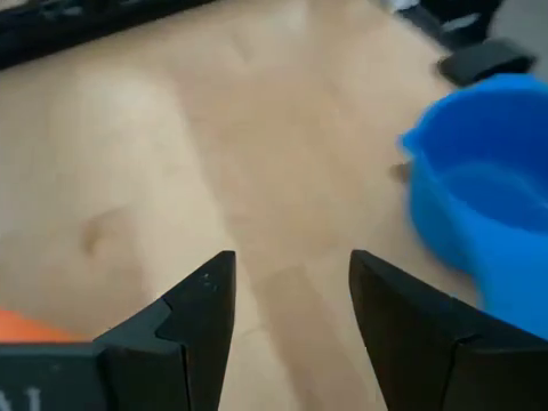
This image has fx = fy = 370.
Operator: Which of these is closer to the viewer: pixel (x=441, y=284) or the round blue plastic measuring cup at pixel (x=531, y=247)?
Robot: the round blue plastic measuring cup at pixel (x=531, y=247)
Operator: What's the depth to pixel (x=23, y=151), in mm?
Robot: 248 millimeters
Operator: What is the direct line distance between the round blue plastic measuring cup at pixel (x=531, y=247) and pixel (x=481, y=210), in mm?
Robot: 58 millimeters
Operator: Please tell me whether pixel (x=69, y=323) or pixel (x=405, y=188) is farther from the camera.
Robot: pixel (x=405, y=188)
Operator: Which is farther out, pixel (x=472, y=59) or pixel (x=481, y=210)?
Robot: pixel (x=472, y=59)
Operator: So how far away from us is pixel (x=45, y=191) in this picture, in mm?
Robot: 224 millimeters
Operator: What is the Euclidean distance between pixel (x=472, y=59) and pixel (x=441, y=284), in mm?
Robot: 161 millimeters
Operator: how far away is pixel (x=23, y=151) from pixel (x=69, y=323)
Use mm.
Robot: 144 millimeters
